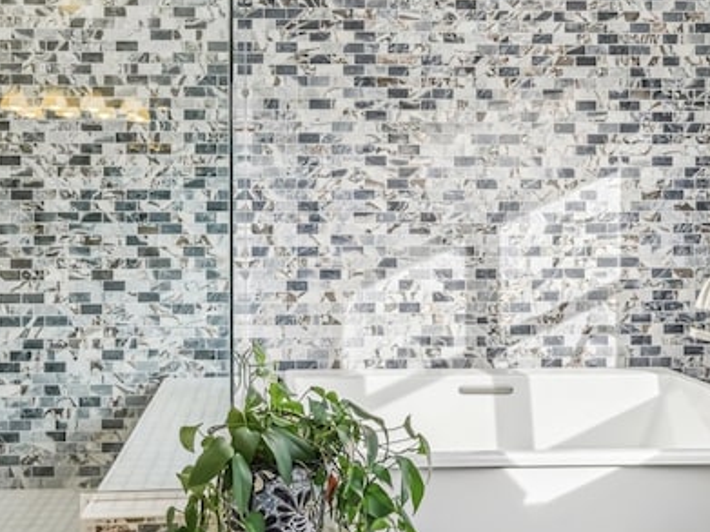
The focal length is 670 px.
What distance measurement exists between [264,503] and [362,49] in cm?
231

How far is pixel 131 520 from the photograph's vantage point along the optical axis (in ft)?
5.51

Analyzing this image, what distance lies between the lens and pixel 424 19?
3072 millimetres

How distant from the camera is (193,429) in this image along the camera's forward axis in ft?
4.23

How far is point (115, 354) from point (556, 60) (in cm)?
240

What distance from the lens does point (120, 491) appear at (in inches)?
69.1

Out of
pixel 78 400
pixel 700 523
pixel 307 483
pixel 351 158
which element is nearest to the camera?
pixel 307 483

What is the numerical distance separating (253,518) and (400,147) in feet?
7.18

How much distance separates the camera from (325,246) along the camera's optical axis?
3.08 m

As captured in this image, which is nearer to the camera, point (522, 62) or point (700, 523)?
point (700, 523)

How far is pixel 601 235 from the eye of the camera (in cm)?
327

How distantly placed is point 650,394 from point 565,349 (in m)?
0.39

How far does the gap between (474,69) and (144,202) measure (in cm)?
187

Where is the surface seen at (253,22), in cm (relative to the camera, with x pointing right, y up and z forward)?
(-46, 111, 297)

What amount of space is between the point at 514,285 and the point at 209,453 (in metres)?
2.29

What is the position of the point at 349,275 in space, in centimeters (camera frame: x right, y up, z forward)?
(-3, -4, 311)

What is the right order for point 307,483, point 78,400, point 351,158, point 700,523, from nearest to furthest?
1. point 307,483
2. point 78,400
3. point 700,523
4. point 351,158

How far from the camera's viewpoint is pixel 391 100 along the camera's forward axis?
3.08 m

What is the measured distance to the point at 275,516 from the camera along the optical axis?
4.06 ft

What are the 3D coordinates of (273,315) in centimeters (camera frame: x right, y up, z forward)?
(-38, -22, 308)

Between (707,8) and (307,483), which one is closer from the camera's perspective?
(307,483)

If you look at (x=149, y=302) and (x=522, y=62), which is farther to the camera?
(x=522, y=62)

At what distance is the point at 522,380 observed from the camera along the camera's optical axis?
3116 millimetres
